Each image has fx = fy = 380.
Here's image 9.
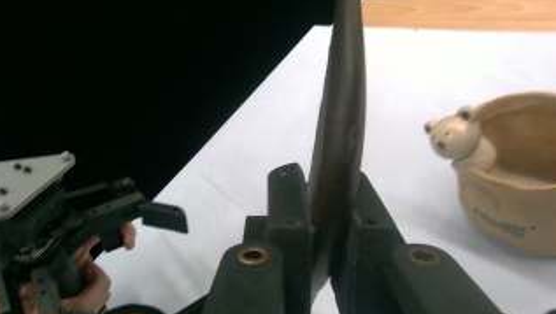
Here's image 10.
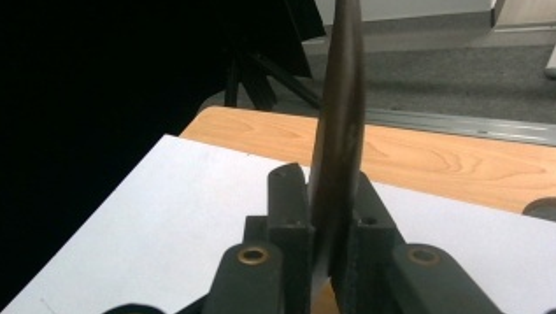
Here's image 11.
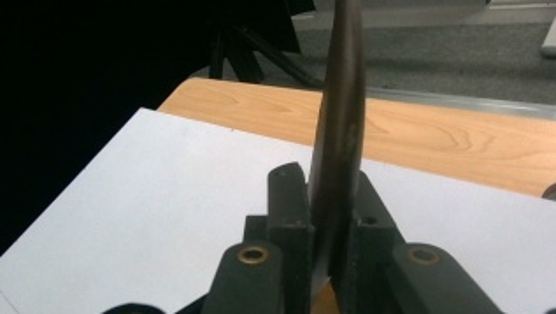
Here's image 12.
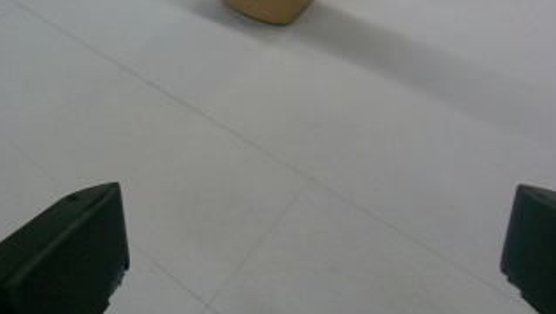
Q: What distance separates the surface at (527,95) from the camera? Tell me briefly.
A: About 26.2 cm.
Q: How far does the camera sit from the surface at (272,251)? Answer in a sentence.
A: It's roughly 20.5 cm from the lens.
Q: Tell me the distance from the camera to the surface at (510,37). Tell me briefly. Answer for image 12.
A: Estimated at 29.4 cm.
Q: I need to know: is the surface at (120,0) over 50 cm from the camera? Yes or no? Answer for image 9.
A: yes
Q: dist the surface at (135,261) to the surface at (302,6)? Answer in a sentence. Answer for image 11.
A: They're about 172.8 cm apart.
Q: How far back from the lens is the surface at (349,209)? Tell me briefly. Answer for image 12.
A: 21.8 cm, roughly.
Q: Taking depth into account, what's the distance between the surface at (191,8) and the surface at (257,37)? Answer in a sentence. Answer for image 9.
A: I'd say 23.3 cm.
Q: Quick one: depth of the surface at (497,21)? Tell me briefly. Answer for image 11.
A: About 138.4 cm.
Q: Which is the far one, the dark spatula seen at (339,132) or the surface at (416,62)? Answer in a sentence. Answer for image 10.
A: It's the surface at (416,62).
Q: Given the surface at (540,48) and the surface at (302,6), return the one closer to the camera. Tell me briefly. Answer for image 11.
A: The surface at (540,48).
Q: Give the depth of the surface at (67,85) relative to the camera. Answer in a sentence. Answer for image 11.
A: It's about 106.9 cm away.
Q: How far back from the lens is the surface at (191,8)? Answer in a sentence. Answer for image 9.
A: It's roughly 109.6 cm from the lens.
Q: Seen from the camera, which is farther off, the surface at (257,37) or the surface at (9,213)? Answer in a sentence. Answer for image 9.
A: The surface at (257,37) is the farther one.
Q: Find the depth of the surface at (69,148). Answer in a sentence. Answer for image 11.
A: The camera is 110.3 cm from the surface at (69,148).
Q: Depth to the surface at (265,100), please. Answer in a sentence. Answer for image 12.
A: The surface at (265,100) sits about 26.6 cm away.
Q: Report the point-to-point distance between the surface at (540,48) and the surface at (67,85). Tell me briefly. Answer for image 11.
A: Roughly 141.9 cm in a straight line.
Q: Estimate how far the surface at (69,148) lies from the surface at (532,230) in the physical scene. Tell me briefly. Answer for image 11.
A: Around 114.9 cm.
